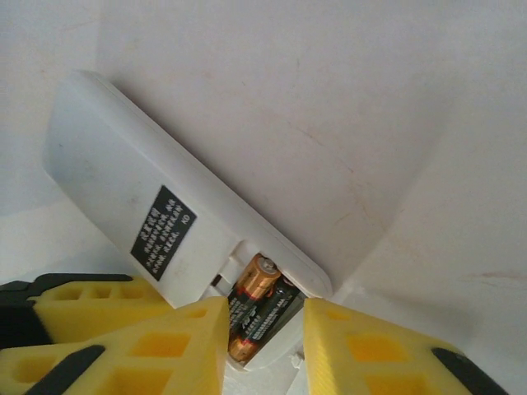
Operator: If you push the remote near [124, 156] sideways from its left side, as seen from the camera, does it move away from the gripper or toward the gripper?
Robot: toward the gripper
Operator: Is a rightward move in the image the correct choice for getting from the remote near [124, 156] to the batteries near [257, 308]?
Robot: yes
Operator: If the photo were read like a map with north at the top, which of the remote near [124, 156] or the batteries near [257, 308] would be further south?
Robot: the batteries
